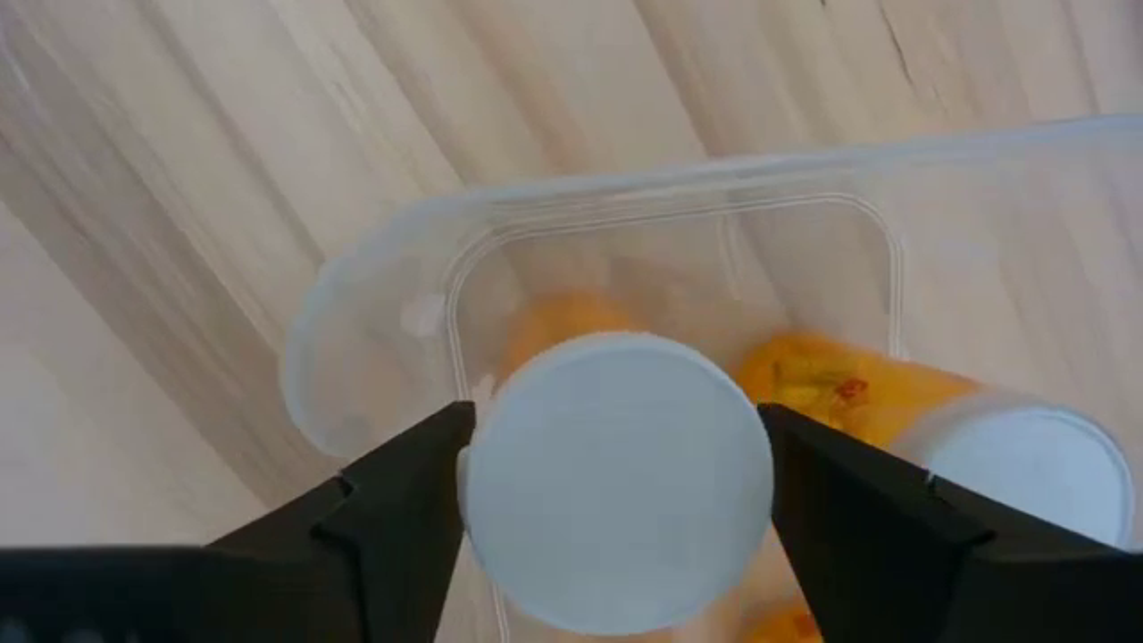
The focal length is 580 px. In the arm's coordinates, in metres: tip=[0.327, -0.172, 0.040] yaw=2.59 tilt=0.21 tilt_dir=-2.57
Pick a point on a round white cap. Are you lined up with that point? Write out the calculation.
Round white cap: at (615, 483)
Where the gripper would land: (622, 425)
Gap right in the image ≈ -0.005 m
Gap up in the image ≈ -0.001 m
Image right, in the arm's axes = (cos(yaw), sin(yaw)) = (cos(2.59), sin(2.59)) = (-0.852, 0.524)
Image up, in the arm's axes = (-sin(yaw), cos(yaw)) = (-0.524, -0.852)
Move = gap right × image right + gap up × image up = -0.005 × (-0.852, 0.524) + (-0.001) × (-0.524, -0.852) = (0.005, -0.002) m
New position = tip + move = (0.327, -0.172) + (0.005, -0.002) = (0.332, -0.174) m
Length of the move = √(0.005² + (-0.002)²) = 0.005 m
Lined up (within 0.02 m)? 0.005 < 0.02, so yes
